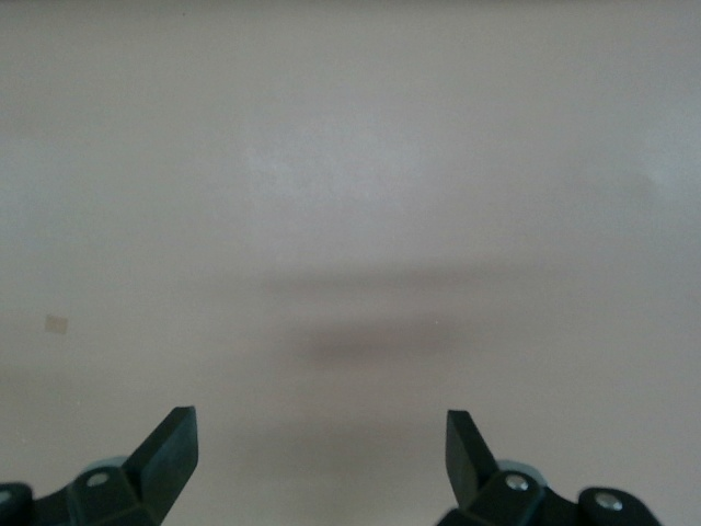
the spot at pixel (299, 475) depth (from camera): 61.0cm
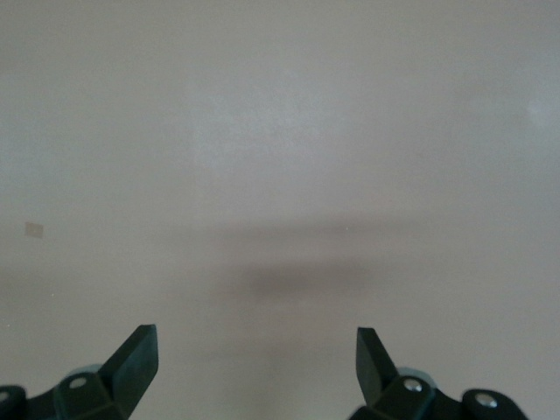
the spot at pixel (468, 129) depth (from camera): 54.6cm
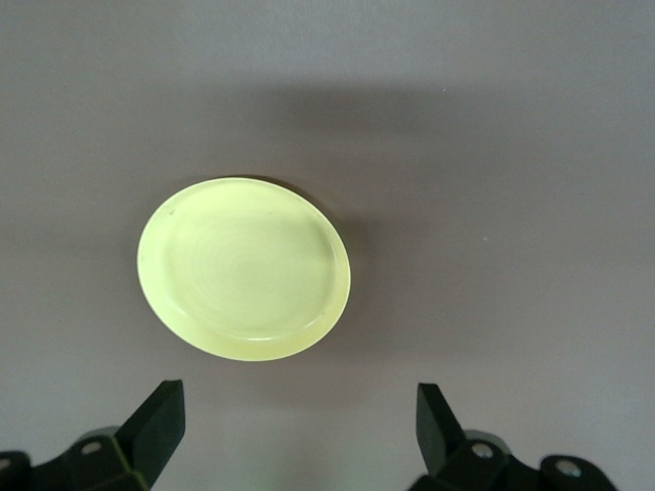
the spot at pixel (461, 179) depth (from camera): 32.3cm
